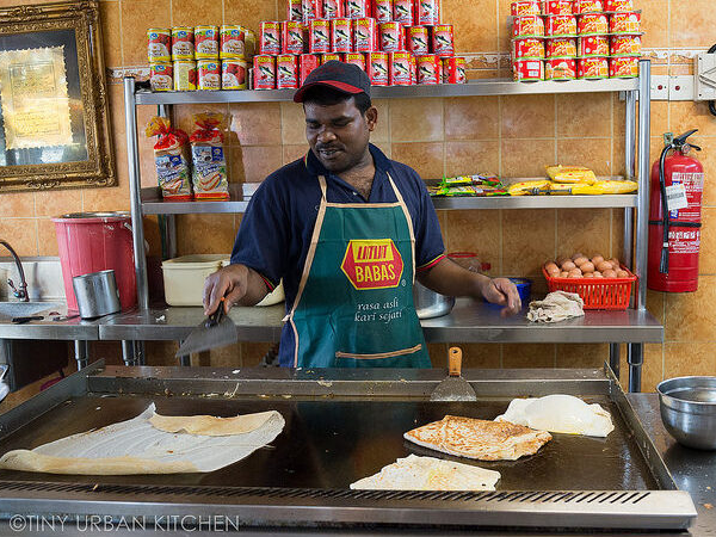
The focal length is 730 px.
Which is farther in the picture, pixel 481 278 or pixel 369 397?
pixel 481 278

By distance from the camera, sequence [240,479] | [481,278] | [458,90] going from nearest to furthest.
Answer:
[240,479] → [481,278] → [458,90]

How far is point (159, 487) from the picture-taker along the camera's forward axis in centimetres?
137

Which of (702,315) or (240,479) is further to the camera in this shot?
(702,315)

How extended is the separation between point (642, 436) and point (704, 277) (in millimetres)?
2293

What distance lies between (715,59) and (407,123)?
57.0 inches

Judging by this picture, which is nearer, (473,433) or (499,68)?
(473,433)

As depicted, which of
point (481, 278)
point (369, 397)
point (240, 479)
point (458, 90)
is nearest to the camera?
point (240, 479)

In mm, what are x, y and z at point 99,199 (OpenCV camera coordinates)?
(-1378, -366, 3885)

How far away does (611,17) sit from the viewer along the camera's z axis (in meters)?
3.10

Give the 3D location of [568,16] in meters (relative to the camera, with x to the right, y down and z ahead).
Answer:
(0.90, -1.08, 3.10)

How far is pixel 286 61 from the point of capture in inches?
127

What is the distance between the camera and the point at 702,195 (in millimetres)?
3397

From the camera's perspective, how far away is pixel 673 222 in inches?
128

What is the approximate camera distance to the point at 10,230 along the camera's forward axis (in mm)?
3998

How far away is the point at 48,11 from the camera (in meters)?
3.75

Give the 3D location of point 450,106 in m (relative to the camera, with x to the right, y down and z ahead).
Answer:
(0.46, -0.80, 3.58)

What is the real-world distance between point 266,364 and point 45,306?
5.30 ft

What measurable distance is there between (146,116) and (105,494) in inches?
111

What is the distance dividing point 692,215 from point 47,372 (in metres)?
3.26

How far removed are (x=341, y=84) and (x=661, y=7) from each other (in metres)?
2.01

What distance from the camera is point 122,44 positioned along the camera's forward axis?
12.3ft

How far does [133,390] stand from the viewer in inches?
78.4
